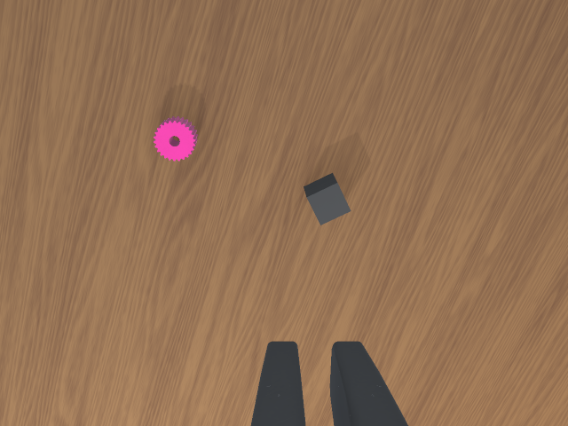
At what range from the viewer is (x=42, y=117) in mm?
417

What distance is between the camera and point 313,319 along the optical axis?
50.1cm

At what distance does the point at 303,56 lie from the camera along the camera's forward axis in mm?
411

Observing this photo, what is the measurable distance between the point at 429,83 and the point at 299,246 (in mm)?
180

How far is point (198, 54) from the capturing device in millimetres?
406

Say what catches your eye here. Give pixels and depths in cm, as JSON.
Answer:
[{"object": "block", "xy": [327, 199], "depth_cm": 42.6}, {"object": "gear", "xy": [172, 145], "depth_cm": 41.4}]

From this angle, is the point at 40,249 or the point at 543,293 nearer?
the point at 40,249

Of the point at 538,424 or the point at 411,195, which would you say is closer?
the point at 411,195

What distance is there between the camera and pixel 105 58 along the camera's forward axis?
403 millimetres

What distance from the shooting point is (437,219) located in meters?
0.469

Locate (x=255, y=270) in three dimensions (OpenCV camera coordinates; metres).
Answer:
(-0.027, 0.053, 0.478)

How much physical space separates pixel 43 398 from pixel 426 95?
0.469 metres

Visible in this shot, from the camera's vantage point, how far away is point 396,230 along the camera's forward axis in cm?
47.1

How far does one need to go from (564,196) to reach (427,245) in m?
0.130

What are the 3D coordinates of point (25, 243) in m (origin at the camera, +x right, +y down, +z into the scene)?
(-0.230, 0.027, 0.456)

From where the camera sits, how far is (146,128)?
0.424m

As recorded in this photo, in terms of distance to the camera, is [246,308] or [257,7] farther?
[246,308]
